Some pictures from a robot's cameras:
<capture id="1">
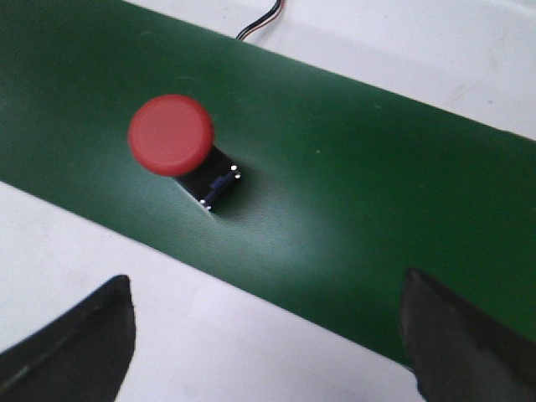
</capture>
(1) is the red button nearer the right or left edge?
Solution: left
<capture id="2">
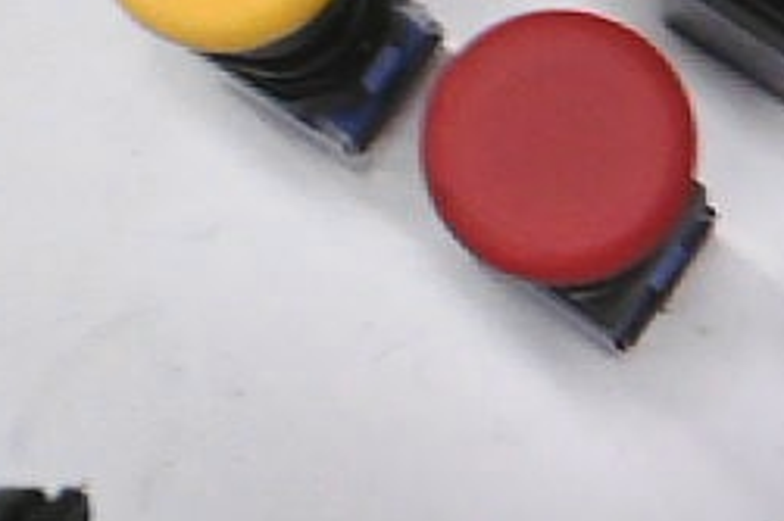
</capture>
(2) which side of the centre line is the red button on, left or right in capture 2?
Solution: right
